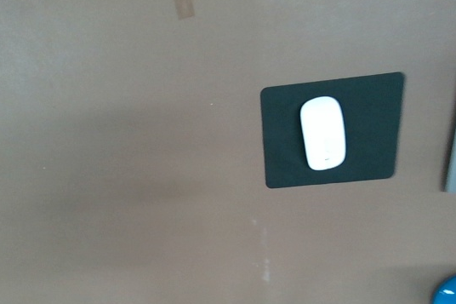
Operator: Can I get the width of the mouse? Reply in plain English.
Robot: Something like 6 centimetres.
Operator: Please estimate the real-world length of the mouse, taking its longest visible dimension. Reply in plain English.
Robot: About 11 centimetres.
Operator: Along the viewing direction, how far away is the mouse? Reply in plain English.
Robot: 50 centimetres or so.
